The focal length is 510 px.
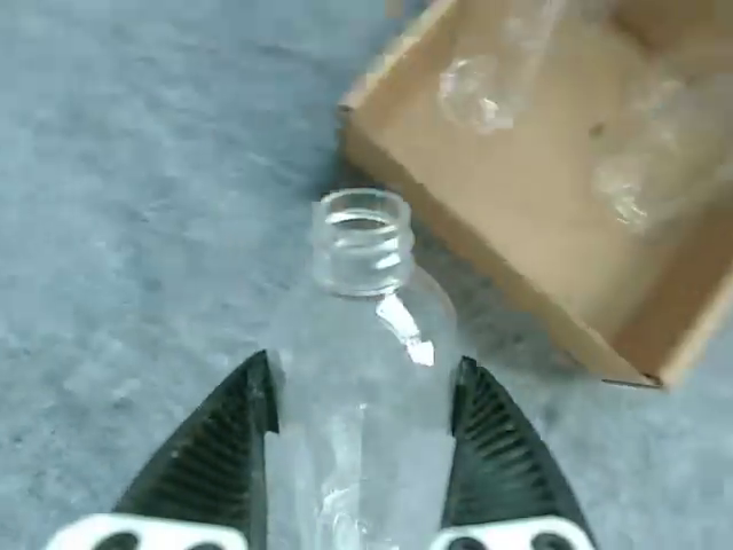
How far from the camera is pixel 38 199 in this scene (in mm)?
206

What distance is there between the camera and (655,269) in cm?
23.3

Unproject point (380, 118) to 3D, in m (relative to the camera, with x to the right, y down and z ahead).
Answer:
(0.000, -0.067, 0.219)

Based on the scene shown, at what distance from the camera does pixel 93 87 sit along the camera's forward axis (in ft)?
0.71

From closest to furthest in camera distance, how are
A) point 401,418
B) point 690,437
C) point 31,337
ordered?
point 401,418, point 31,337, point 690,437

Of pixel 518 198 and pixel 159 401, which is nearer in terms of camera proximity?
pixel 159 401

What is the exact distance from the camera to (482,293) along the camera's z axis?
221 millimetres

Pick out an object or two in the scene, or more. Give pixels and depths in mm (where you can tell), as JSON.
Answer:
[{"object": "box", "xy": [459, 245], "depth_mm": 209}, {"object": "bottle", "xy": [365, 288]}]

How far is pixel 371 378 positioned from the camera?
0.437 ft

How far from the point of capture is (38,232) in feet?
0.67

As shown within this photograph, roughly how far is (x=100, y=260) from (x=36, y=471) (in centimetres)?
8.0

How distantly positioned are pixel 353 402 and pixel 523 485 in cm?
5.8

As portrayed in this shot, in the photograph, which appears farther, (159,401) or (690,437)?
(690,437)

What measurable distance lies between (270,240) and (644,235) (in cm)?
16.7

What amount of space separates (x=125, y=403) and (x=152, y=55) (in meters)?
0.14

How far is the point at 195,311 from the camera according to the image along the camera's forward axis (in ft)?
0.67

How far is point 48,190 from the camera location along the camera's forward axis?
0.680ft

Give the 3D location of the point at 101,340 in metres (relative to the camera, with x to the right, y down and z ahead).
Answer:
(-0.107, 0.025, 0.200)
